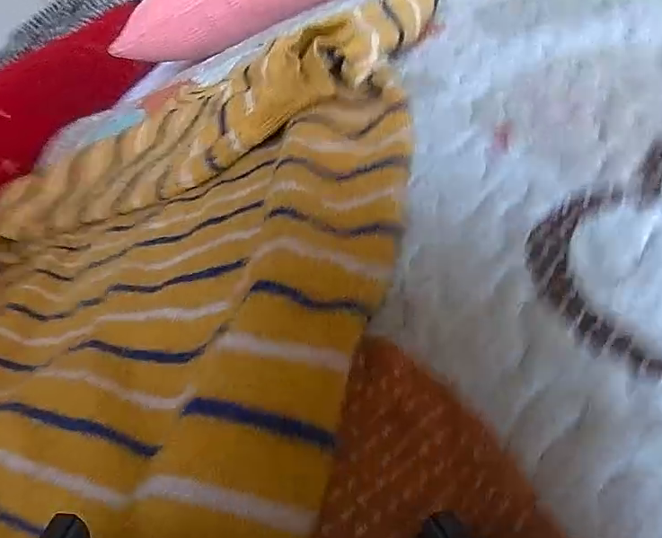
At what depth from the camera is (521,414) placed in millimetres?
120

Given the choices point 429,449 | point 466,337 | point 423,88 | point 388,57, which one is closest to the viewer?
point 429,449

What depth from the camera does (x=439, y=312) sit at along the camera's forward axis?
15.8 centimetres

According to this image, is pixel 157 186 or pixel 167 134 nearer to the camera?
pixel 157 186

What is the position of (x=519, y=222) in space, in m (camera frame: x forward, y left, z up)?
(0.173, -0.061, 0.017)

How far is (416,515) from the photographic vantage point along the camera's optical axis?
0.113 metres

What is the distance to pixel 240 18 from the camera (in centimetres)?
66.8

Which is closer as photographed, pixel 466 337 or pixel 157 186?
pixel 466 337

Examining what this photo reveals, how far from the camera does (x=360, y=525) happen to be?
117 millimetres

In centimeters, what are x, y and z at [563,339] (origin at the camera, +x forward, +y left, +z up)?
(13.0, -5.9, -1.6)

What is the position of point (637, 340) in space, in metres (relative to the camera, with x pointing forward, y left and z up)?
(0.120, -0.076, -0.014)

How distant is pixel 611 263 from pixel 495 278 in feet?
0.116

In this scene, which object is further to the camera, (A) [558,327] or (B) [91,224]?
(B) [91,224]

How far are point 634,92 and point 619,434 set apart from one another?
16.2 centimetres

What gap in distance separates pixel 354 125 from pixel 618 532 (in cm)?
21.4

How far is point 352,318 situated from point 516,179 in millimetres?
83

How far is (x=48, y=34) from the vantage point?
1.148 metres

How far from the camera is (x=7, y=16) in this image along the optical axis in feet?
6.484

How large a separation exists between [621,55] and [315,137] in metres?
0.159

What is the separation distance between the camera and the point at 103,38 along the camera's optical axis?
3.246ft

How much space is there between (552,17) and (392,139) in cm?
16.3

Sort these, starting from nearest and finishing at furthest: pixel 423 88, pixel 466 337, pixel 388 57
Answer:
pixel 466 337 < pixel 423 88 < pixel 388 57

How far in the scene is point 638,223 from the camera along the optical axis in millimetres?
148
